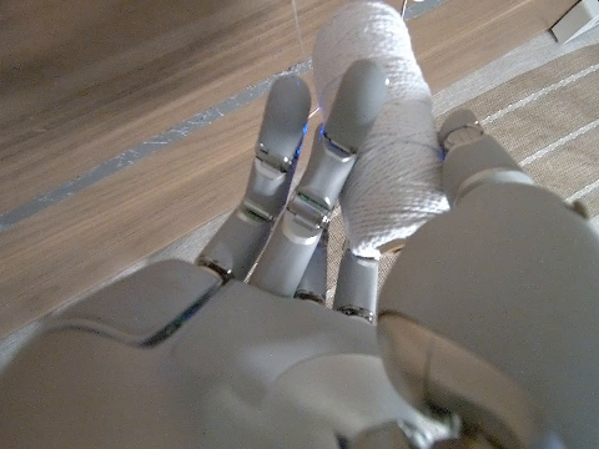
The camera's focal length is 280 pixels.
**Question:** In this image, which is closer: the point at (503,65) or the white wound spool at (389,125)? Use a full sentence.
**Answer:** When the point at (503,65) and the white wound spool at (389,125) are compared by distance to the camera, the closer is the white wound spool at (389,125).

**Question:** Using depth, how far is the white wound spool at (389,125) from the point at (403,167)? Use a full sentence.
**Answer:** The Euclidean distance from the white wound spool at (389,125) to the point at (403,167) measures 18 mm.

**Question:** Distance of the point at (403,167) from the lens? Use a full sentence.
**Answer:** The point at (403,167) has a depth from the camera of 99 mm.

